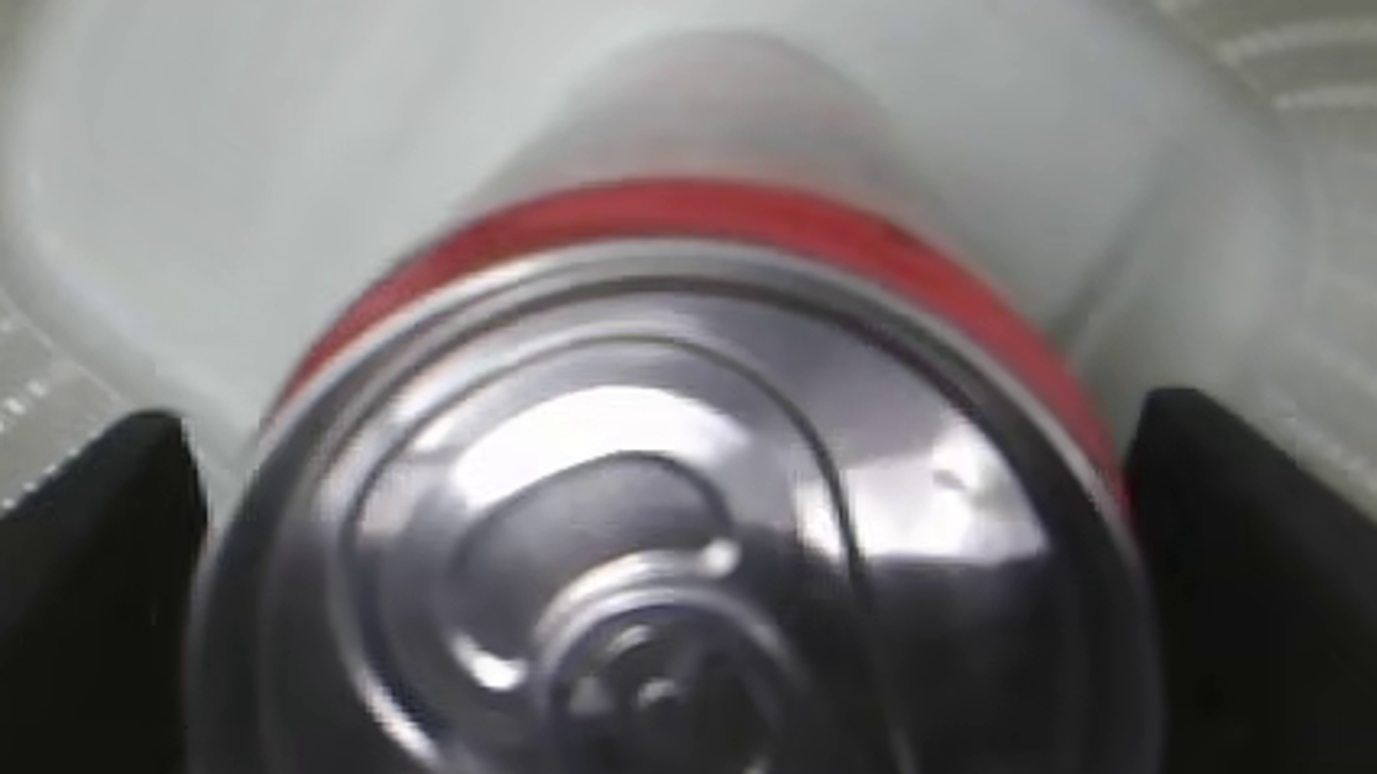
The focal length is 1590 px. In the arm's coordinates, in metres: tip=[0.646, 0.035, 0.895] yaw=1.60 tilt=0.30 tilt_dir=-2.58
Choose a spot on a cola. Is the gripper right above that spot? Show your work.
Cola: pixel (675, 655)
Where the gripper would land: (665, 537)
Offset right in the image ≈ 0.004 m
Offset up in the image ≈ 0.005 m, after correcting for the viewing angle (in raw pixels, the point is below the landing spot)
Image right, in the arm's axes = (cos(yaw), sin(yaw)) = (cos(1.60), sin(1.60)) = (-0.029, 1.000)
Image up, in the arm's axes = (-sin(yaw), cos(yaw)) = (-1.000, -0.029)
Move = offset right · image right + offset up · image up = 0.004 · (-0.029, 1.000) + 0.005 · (-1.000, -0.029) = (-0.005, 0.004) m
Target = tip + move = (0.646, 0.035) + (-0.005, 0.004) = (0.641, 0.039) m
Length of the move = √((-0.005)² + 0.004²) = 0.006 m
Lined up (within 0.02 m)? 0.006 < 0.02, so yes
